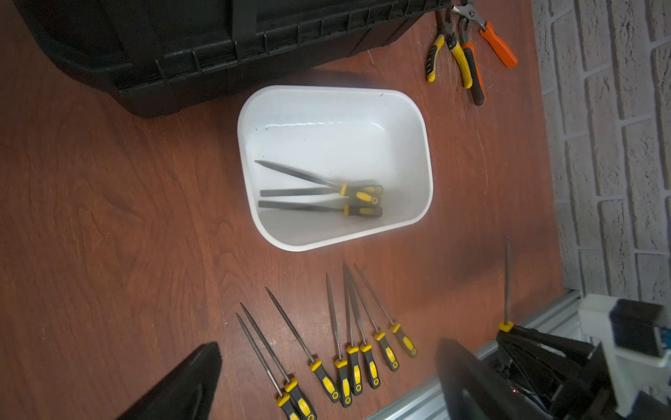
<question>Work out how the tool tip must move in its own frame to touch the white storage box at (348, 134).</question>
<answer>right: 2.6 cm, up: 3.0 cm and forward: 29.7 cm</answer>
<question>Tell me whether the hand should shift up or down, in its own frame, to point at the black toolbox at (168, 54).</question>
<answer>up</answer>
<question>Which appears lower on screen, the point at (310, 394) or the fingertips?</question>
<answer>the point at (310, 394)</answer>
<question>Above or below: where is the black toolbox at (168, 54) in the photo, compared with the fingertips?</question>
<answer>above</answer>
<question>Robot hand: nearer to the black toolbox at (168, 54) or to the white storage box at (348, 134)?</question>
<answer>black toolbox</answer>
